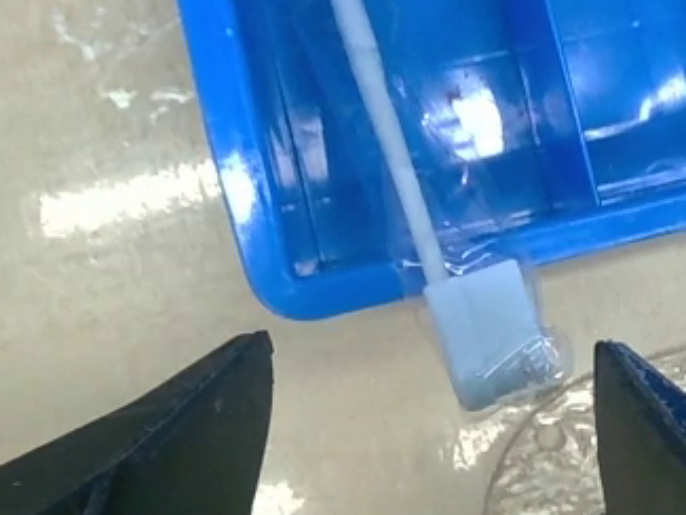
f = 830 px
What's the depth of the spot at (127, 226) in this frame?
~11.2 in

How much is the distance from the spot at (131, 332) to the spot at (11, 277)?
~1.7 in

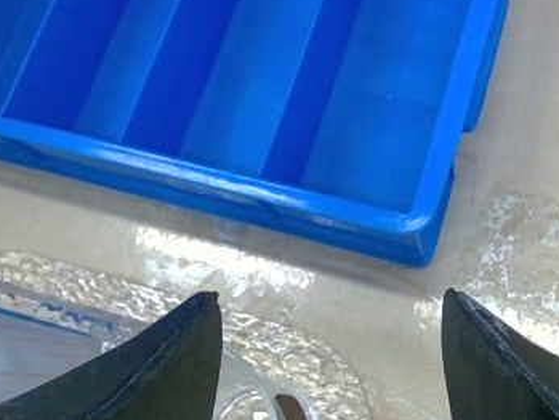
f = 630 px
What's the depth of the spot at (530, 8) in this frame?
~14.5 in

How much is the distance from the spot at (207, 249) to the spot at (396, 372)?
~5.2 in

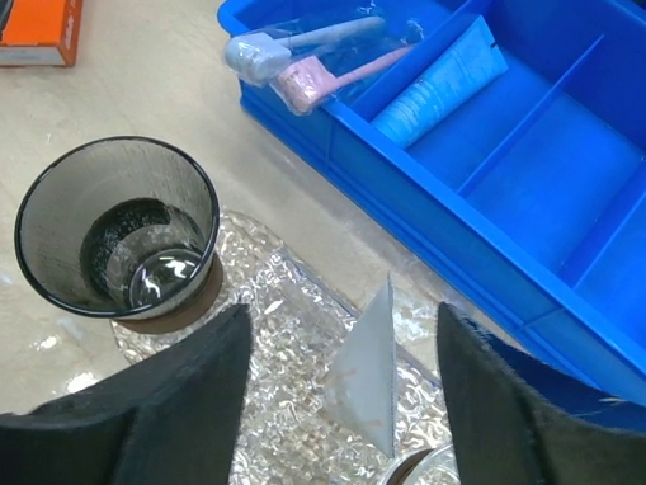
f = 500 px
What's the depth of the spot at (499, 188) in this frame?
~13.7 in

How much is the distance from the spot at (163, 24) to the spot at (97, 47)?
~2.0 in

